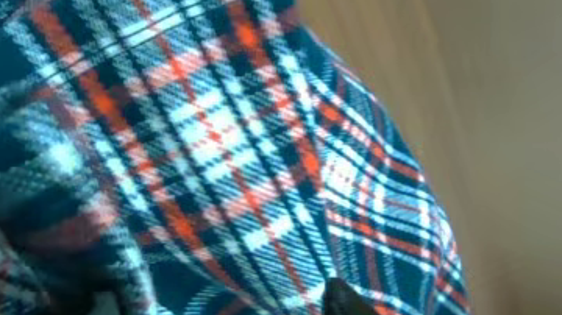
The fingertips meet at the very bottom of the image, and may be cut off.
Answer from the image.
Seen from the wrist camera, the plaid garment seen at <22, 152> is offset from the fingertips by 1.3 in to the left.
The distance from the camera to the plaid garment seen at <22, 152> is 3.4 in.
For the arm to point straight at the plaid garment seen at <22, 152>, its up/down shift in the gripper's own frame is 1.2 in up.
